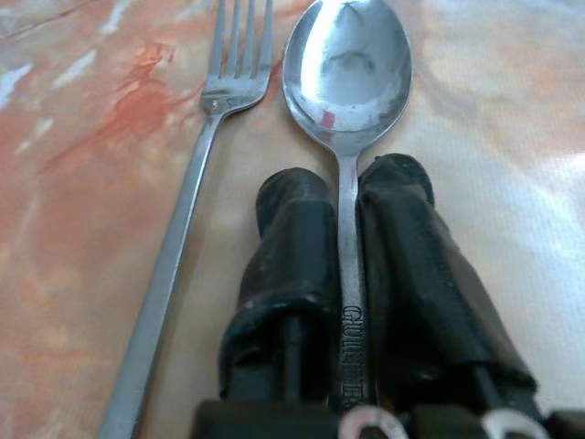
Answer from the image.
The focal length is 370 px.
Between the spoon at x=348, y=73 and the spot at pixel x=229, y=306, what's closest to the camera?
spot at pixel x=229, y=306
